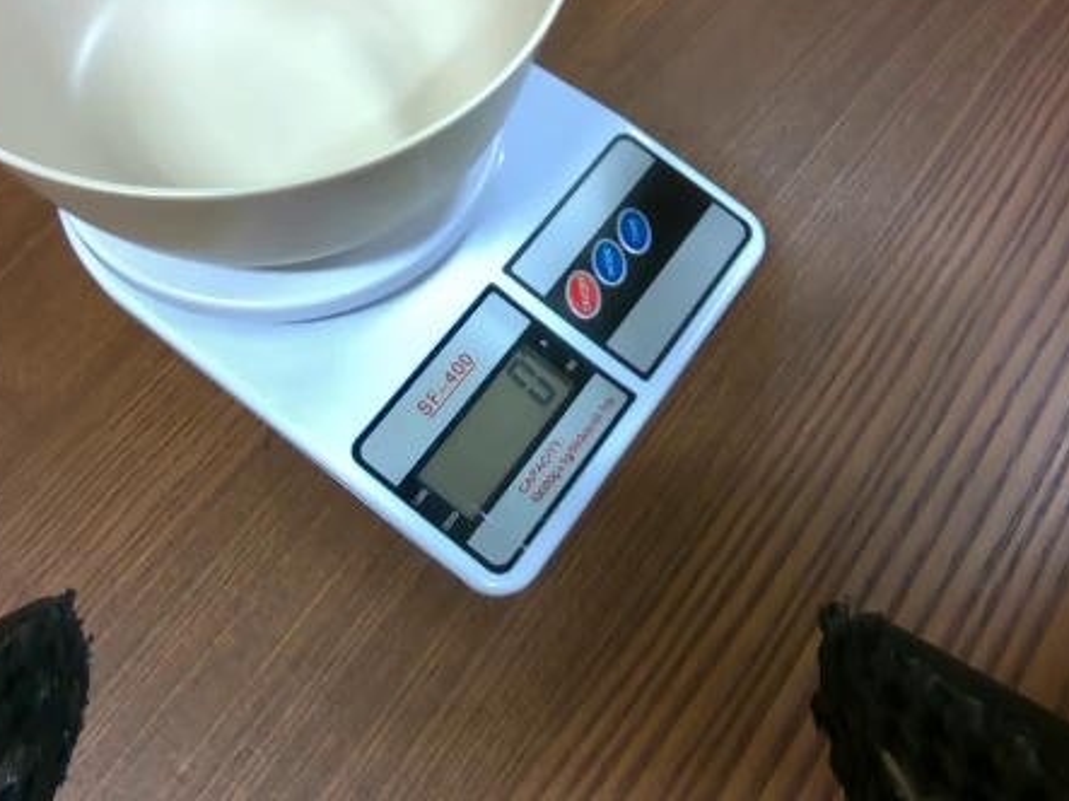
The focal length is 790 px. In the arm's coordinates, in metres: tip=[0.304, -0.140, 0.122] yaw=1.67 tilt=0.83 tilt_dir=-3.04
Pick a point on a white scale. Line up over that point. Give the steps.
White scale: at (457, 358)
Going straight down, the gripper lands at: (463, 662)
Offset right in the picture ≈ -0.003 m
Offset up in the picture ≈ 0.085 m
Picture right, in the arm's axes = (cos(yaw), sin(yaw)) = (cos(1.67), sin(1.67)) = (-0.099, 0.995)
Picture up, in the arm's axes = (-sin(yaw), cos(yaw)) = (-0.995, -0.099)
Move = offset right * picture right + offset up * picture up = -0.003 * (-0.099, 0.995) + 0.085 * (-0.995, -0.099) = (-0.084, -0.011) m
New position = tip + move = (0.304, -0.140) + (-0.084, -0.011) = (0.220, -0.151) m
Length of the move = sqrt((-0.084)^2 + (-0.011)^2) = 0.085 m
Already lined up (within 0.02 m)? 0.085 >= 0.02, so no
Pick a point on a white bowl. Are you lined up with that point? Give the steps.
White bowl: at (242, 88)
Going straight down, the gripper lands at: (463, 662)
Offset right in the picture ≈ -0.070 m
Offset up in the picture ≈ 0.166 m
Picture right, in the arm's axes = (cos(yaw), sin(yaw)) = (cos(1.67), sin(1.67)) = (-0.099, 0.995)
Picture up, in the arm's axes = (-sin(yaw), cos(yaw)) = (-0.995, -0.099)
Move = offset right * picture right + offset up * picture up = -0.070 * (-0.099, 0.995) + 0.166 * (-0.995, -0.099) = (-0.158, -0.086) m
New position = tip + move = (0.304, -0.140) + (-0.158, -0.086) = (0.146, -0.226) m
Length of the move = sqrt((-0.158)^2 + (-0.086)^2) = 0.180 m
Lined up (within 0.02 m)? 0.180 >= 0.02, so no
